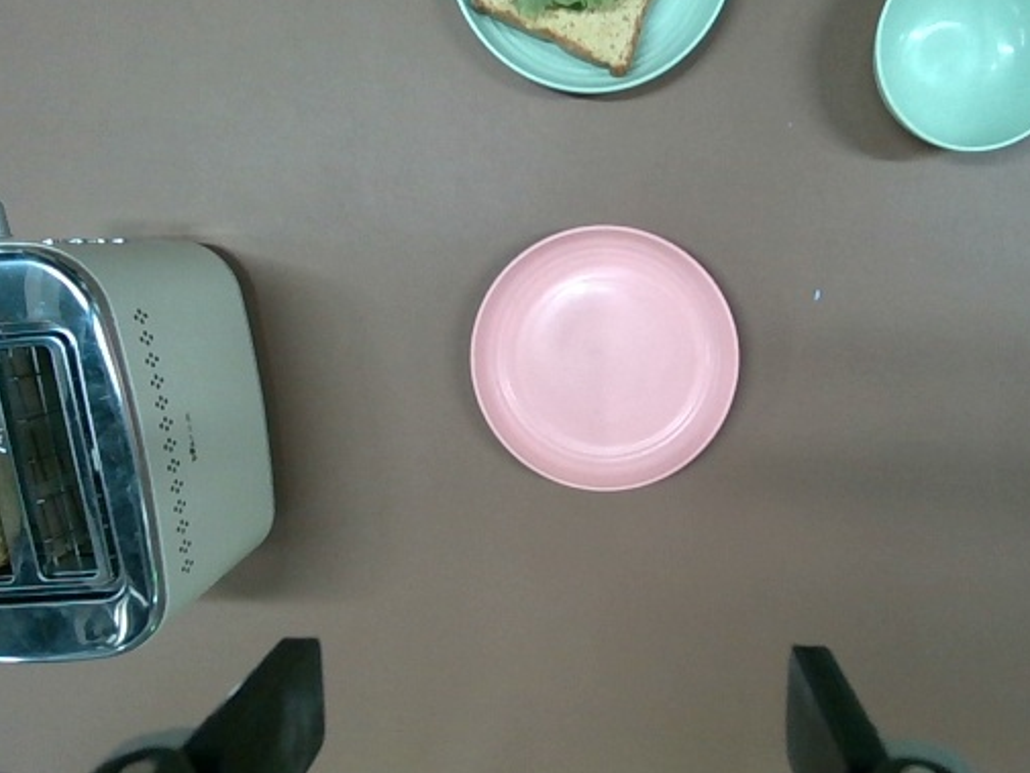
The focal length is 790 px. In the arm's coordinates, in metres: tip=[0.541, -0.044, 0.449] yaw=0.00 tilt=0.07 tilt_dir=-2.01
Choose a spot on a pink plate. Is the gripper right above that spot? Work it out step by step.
Pink plate: at (604, 357)
Spot straight below the gripper: (611, 380)
Gap right in the image ≈ -0.004 m
Gap up in the image ≈ 0.018 m
Image right, in the arm's axes = (cos(yaw), sin(yaw)) = (cos(0.00), sin(0.00)) = (1.000, 0.000)
Image up, in the arm's axes = (-sin(yaw), cos(yaw)) = (0.000, 1.000)
Move = gap right × image right + gap up × image up = -0.004 × (1.000, 0.000) + 0.018 × (0.000, 1.000) = (-0.004, 0.018) m
Target = tip + move = (0.541, -0.044) + (-0.004, 0.018) = (0.537, -0.026) m
Distance to move = √((-0.004)² + 0.018²) = 0.018 m
Lined up (within 0.02 m)? 0.018 < 0.02, so yes
